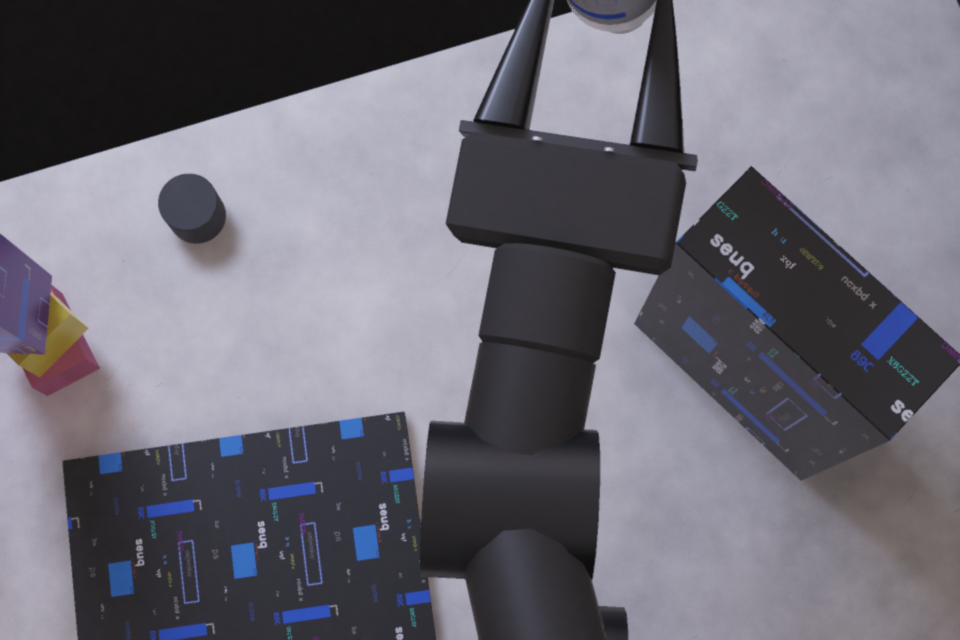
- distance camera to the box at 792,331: 752mm.
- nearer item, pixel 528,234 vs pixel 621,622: Pixel 528,234.
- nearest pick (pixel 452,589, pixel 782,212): Pixel 782,212.
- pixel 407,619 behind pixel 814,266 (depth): 156mm.
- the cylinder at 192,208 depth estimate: 949mm.
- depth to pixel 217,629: 914mm.
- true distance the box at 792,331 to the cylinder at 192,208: 410mm.
